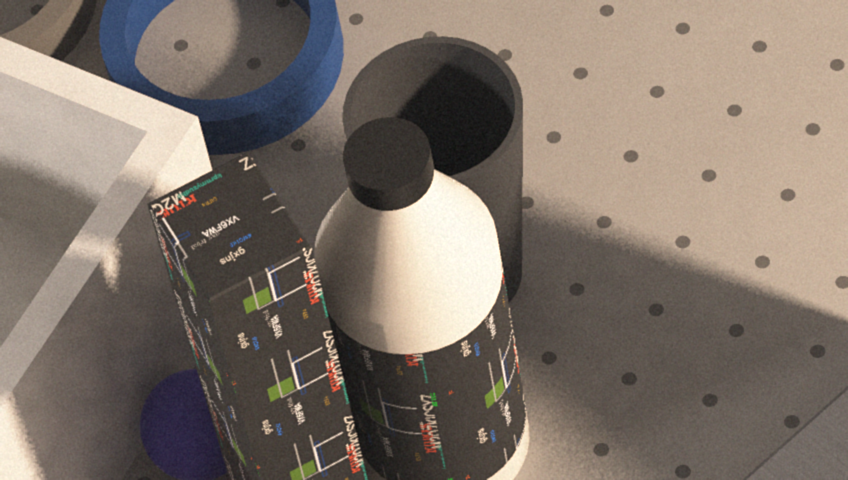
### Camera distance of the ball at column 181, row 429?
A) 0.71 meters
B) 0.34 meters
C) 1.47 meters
C

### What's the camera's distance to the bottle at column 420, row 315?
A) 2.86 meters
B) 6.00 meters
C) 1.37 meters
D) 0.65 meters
C

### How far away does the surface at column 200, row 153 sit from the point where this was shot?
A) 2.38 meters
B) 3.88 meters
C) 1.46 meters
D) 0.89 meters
C

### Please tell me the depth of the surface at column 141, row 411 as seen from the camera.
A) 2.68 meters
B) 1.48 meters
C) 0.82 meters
B

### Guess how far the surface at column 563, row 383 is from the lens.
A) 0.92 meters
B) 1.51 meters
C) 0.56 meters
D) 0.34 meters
B

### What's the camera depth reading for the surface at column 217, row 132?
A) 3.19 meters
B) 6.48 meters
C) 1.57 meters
C

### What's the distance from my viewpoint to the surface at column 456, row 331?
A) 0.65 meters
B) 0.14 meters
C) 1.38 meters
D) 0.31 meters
C

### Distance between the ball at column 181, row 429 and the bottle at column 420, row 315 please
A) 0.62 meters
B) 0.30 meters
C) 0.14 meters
C

